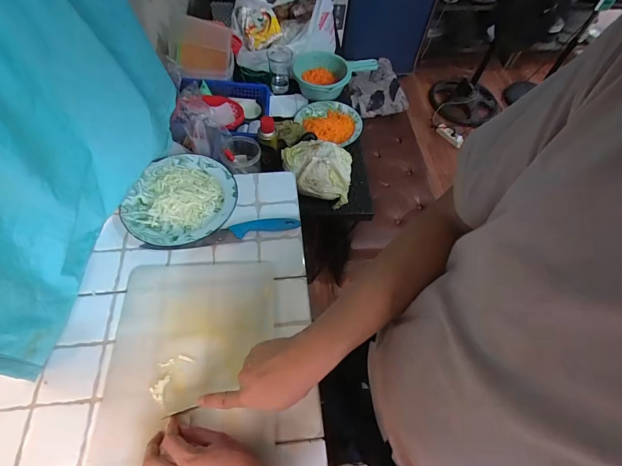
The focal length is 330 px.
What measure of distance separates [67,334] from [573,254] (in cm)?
65.6

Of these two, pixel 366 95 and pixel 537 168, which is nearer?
pixel 537 168

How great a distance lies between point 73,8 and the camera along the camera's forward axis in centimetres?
44.7

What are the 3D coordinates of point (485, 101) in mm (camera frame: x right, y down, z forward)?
(1135, -858, 2129)

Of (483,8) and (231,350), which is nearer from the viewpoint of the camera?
(231,350)

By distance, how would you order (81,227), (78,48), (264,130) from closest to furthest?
(78,48)
(81,227)
(264,130)

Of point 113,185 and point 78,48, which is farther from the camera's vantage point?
point 113,185

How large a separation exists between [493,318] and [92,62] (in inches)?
24.40

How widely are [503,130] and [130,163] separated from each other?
2.021ft

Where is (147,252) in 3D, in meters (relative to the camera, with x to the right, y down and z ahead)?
(-0.300, 0.036, 0.600)

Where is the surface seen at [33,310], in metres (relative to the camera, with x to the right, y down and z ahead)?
(-0.373, 0.105, 0.440)

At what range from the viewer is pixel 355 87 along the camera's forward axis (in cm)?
142.0

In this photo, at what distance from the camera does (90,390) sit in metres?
0.487

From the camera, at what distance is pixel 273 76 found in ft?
3.593

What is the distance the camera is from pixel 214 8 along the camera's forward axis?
1554 mm

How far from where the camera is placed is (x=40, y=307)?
17.73 inches

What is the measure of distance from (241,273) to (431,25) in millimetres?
2319

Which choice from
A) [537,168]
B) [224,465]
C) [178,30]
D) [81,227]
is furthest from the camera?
[178,30]

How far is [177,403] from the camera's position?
47.6cm

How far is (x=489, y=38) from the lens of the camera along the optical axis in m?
2.124

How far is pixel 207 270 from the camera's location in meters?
0.583

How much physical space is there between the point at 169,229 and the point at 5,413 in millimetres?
349

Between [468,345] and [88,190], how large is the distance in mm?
590
